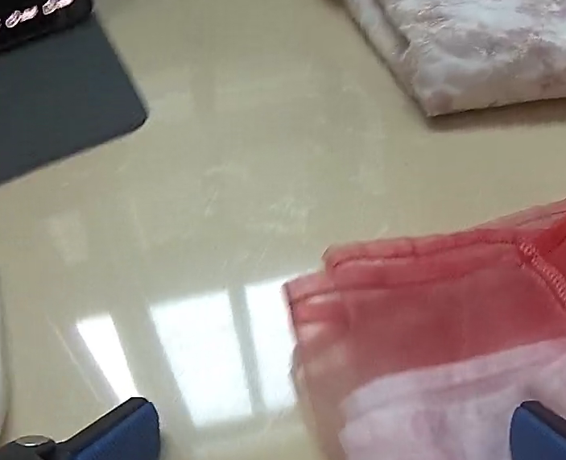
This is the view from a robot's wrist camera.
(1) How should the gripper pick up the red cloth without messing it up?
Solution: Grip all of its layers together gently and lift slowly so it stays folded.
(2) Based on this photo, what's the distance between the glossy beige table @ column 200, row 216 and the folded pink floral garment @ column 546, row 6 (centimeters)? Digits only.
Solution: 20
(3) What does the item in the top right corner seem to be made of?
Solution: It seems to be made of patterned fabric.
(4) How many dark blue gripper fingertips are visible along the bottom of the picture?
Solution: Two dark blue fingertips are visible.
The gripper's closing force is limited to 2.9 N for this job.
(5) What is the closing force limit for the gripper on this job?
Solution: The closing force limit is 2.9 N.
